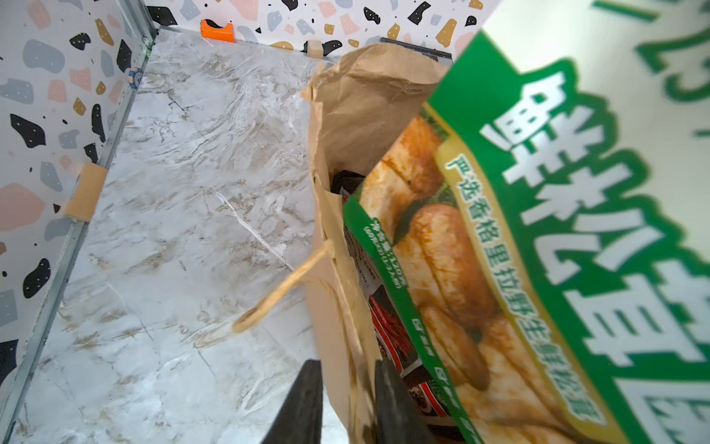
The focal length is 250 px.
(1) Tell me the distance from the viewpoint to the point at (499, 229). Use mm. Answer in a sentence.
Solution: The distance from the camera to the point at (499, 229) is 75 millimeters.
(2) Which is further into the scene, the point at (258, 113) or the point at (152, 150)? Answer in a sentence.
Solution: Of the point at (258, 113) and the point at (152, 150), the camera is farther from the point at (258, 113).
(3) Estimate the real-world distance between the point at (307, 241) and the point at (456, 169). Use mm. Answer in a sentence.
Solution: The point at (307, 241) and the point at (456, 169) sit about 320 millimeters from each other.
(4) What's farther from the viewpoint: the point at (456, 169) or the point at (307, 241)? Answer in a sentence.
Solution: Of the point at (456, 169) and the point at (307, 241), the one farther from the camera is the point at (307, 241).
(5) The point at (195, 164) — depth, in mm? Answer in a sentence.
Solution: The point at (195, 164) is at a depth of 392 millimeters.
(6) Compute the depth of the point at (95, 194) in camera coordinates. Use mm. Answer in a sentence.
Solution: In this image, the depth of the point at (95, 194) is roughly 349 millimeters.
